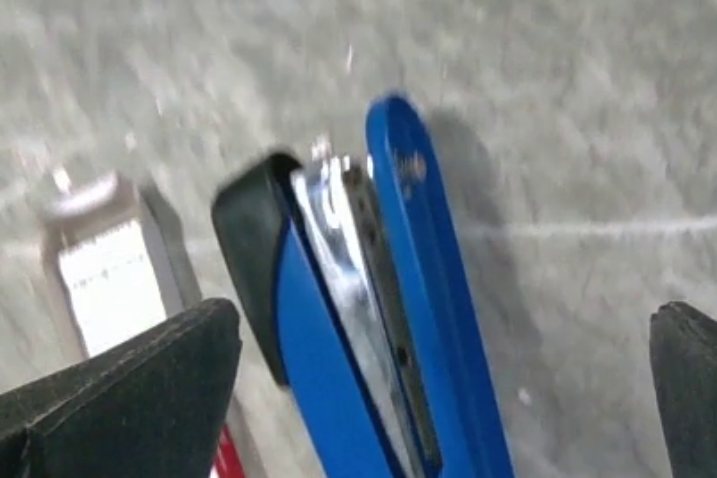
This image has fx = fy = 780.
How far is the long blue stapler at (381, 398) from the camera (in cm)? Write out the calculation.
Physical size ≈ 5.3 cm
Opposite edges: (305, 423), (487, 365)
Apparent size = sqrt((487 - 305)^2 + (423 - 365)^2) = 191 px
Depth = focal length * physical size / apparent size = 780 * 5.3 / 191 = 21.6 cm
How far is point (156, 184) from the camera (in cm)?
25.5
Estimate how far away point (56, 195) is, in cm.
26.3
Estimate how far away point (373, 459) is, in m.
0.209
